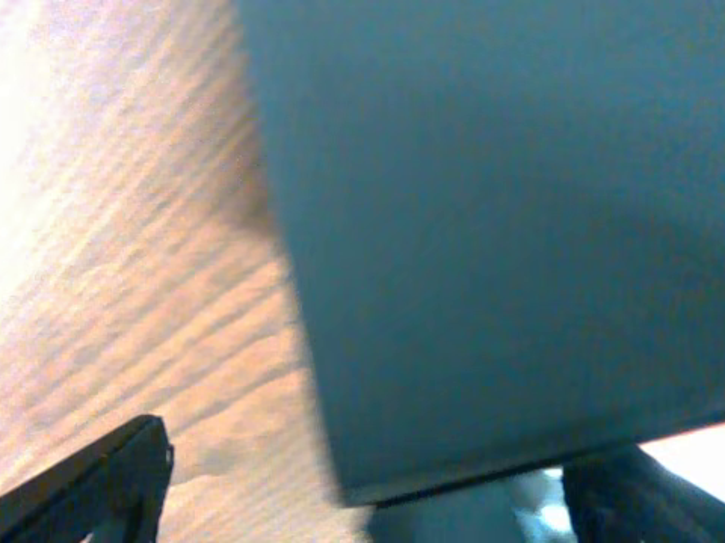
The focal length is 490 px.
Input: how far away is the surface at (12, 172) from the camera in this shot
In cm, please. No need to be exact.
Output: About 20 cm from the camera.
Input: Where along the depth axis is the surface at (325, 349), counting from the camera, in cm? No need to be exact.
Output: Depth: 8 cm.
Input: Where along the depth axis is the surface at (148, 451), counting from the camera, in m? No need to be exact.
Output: Looks like 0.09 m.
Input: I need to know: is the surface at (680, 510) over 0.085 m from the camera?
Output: No
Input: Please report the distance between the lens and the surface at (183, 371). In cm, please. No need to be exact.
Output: The camera is 19 cm from the surface at (183, 371).
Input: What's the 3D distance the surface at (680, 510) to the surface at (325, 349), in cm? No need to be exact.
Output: About 5 cm, straight-line.
